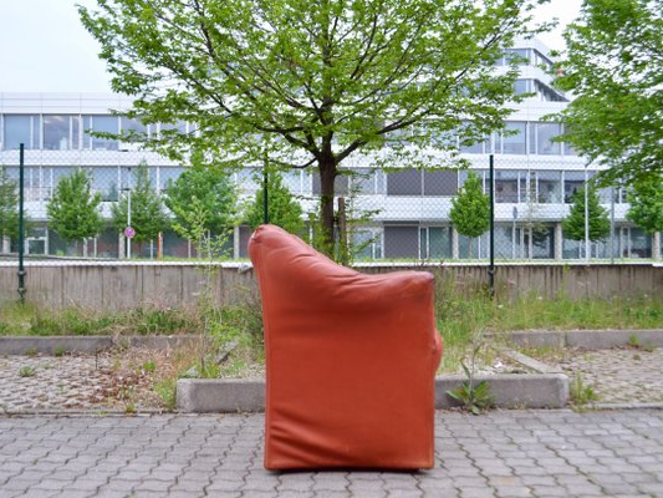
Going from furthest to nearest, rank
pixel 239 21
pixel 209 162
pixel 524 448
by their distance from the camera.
1. pixel 209 162
2. pixel 239 21
3. pixel 524 448

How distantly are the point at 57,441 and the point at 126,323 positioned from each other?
13.4 feet

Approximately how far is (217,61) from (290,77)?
3.04 ft

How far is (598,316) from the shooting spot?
9.40 meters

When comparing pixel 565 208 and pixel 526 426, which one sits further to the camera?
pixel 565 208

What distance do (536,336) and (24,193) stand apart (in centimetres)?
902

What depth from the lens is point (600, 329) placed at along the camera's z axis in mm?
9049

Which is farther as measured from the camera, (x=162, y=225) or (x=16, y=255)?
(x=162, y=225)

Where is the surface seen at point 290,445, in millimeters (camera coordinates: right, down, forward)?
(-250, 1195, 3969)

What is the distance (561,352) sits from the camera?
25.7ft

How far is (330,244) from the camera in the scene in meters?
9.03

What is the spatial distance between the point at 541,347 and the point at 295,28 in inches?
196

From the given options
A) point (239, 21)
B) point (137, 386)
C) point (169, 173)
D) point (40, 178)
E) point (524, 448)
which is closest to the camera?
point (524, 448)

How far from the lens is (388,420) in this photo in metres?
3.88

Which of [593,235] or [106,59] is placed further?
[593,235]

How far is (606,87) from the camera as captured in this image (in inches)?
416

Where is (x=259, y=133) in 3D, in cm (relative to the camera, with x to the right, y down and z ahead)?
(-104, -166, 939)

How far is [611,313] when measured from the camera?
9613mm

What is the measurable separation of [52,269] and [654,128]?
9.72 m

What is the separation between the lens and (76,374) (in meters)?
7.16

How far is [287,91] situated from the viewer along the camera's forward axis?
829 centimetres

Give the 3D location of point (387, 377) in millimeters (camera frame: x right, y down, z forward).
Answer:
(336, 772, 3891)

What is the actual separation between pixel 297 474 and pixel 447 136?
22.5 feet
